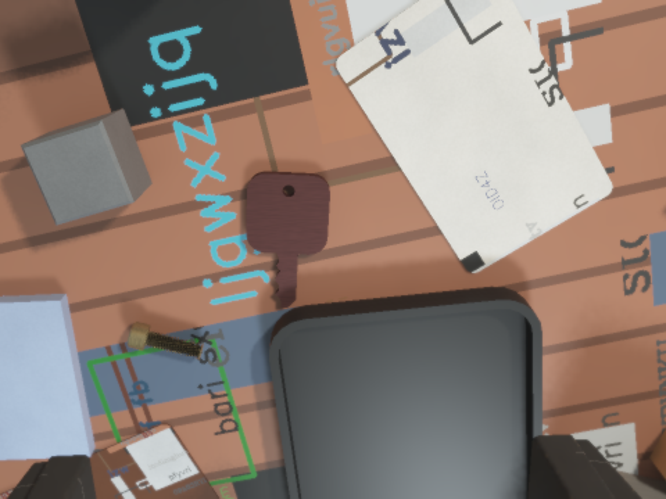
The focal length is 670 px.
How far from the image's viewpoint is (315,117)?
0.694ft

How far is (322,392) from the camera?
0.242 m

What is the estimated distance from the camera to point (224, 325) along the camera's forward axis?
0.772 ft

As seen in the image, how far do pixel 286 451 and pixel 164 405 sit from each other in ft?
0.160

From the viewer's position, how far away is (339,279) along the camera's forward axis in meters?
0.231

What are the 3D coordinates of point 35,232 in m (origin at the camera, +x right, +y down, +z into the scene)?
(-0.101, -0.006, 0.222)

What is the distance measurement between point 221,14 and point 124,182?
0.059 meters

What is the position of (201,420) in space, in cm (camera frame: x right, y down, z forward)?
(-4.9, 6.4, 24.9)

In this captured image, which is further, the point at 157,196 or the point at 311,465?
the point at 311,465

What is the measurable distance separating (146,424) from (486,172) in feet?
0.504

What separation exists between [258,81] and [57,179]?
6.8cm

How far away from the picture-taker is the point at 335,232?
0.225m

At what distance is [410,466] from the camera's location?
0.254 metres

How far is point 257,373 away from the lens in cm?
24.2

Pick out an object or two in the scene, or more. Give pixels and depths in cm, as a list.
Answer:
- cube (88, 167): 18.9 cm
- key (287, 222): 21.9 cm
- tray (410, 395): 24.3 cm
- card (476, 124): 21.3 cm
- bolt (160, 341): 23.0 cm

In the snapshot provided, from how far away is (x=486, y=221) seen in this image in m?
0.224

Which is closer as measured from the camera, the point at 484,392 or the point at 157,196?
the point at 157,196
